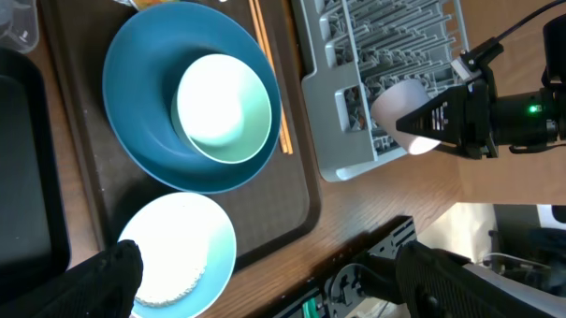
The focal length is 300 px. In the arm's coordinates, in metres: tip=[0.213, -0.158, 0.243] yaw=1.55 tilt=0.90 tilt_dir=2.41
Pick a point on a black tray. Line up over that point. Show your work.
Black tray: at (18, 243)
Where the gripper would land: (98, 219)
Offset right in the image ~ -0.057 m
Offset up in the image ~ -0.018 m
Image right, in the arm's axes = (cos(yaw), sin(yaw)) = (cos(1.55), sin(1.55)) = (0.021, 1.000)
Image up, in the arm's axes = (-sin(yaw), cos(yaw)) = (-1.000, 0.021)
Move = offset right * image right + offset up * image up = -0.057 * (0.021, 1.000) + (-0.018) * (-1.000, 0.021) = (0.017, -0.057) m
Goal = tip + move = (0.213, -0.158) + (0.017, -0.057) = (0.230, -0.215) m
Distance to move = sqrt(0.017**2 + (-0.057)**2) = 0.059 m
Already lined up (within 0.02 m)? 0.059 >= 0.02, so no
